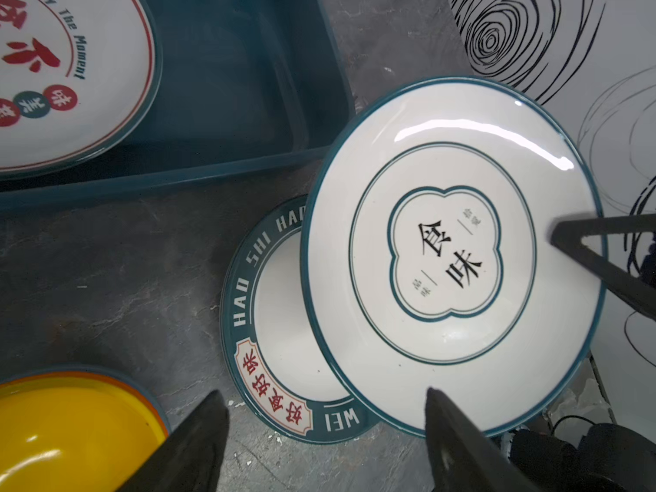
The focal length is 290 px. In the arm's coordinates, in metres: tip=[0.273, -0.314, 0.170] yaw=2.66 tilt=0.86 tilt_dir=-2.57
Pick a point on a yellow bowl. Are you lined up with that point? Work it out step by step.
Yellow bowl: pixel (27, 436)
Going straight down, the gripper lands at: (227, 357)
Gap right in the picture ≈ -0.095 m
Gap up in the picture ≈ -0.025 m
Picture right, in the arm's axes = (cos(yaw), sin(yaw)) = (cos(2.66), sin(2.66)) = (-0.886, 0.463)
Picture up, in the arm's axes = (-sin(yaw), cos(yaw)) = (-0.463, -0.886)
Move = gap right * picture right + gap up * picture up = -0.095 * (-0.886, 0.463) + (-0.025) * (-0.463, -0.886) = (0.096, -0.022) m
Goal = tip + move = (0.273, -0.314) + (0.096, -0.022) = (0.369, -0.336) m
Distance to move = sqrt(0.096^2 + (-0.022)^2) = 0.098 m
Lined up (within 0.02 m)? 0.098 >= 0.02, so no
